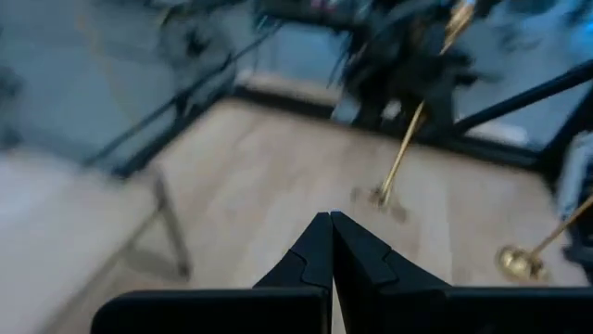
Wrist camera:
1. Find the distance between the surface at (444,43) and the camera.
30.7 cm.
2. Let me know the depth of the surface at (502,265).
43.1 cm.
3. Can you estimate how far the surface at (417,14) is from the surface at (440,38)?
3.5 cm.
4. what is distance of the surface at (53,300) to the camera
21.6 cm.
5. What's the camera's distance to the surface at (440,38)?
30.3 cm.
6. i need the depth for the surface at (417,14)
29.6 cm.
